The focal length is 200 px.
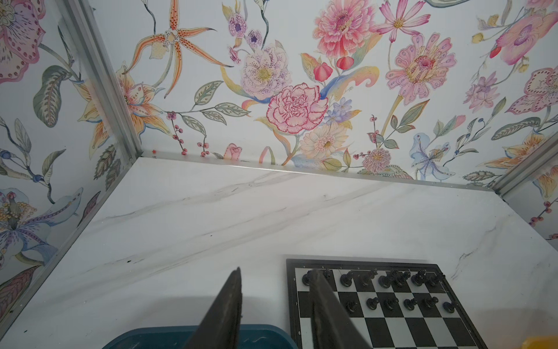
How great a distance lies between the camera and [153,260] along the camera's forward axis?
1.155ft

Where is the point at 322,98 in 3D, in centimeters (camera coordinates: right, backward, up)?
(11.9, -50.4, 17.1)

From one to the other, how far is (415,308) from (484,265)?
254mm

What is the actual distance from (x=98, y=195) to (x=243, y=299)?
0.429 m

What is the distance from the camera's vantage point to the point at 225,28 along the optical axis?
0.404 m

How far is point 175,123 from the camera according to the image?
1.738 ft

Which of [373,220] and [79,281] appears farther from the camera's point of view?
[373,220]

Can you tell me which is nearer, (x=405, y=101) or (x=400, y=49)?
(x=400, y=49)

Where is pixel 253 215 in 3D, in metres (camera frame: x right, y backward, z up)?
(-0.052, -0.452, -0.098)

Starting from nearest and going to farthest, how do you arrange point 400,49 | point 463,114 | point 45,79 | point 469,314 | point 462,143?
point 45,79, point 469,314, point 400,49, point 463,114, point 462,143

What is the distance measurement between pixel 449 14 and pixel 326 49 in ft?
0.826

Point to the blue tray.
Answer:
[272, 329]

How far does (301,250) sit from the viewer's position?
40.6 centimetres

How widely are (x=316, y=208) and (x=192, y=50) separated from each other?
1.452 ft

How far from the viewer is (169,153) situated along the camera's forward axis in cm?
58.2

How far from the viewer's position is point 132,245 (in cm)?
36.6

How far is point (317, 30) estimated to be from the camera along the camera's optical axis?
41.2cm

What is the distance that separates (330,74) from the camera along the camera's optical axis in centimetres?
46.9
